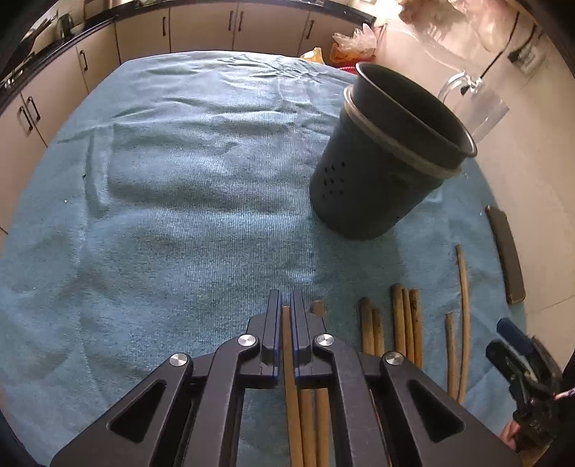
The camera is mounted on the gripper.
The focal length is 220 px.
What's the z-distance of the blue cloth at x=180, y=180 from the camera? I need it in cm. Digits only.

14.6

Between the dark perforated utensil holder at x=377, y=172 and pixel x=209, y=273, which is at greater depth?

pixel x=209, y=273

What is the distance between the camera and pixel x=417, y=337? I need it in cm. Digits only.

13.4

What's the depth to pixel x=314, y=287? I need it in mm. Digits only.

138

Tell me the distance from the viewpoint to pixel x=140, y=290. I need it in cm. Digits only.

11.1

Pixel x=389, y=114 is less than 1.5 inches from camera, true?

No.

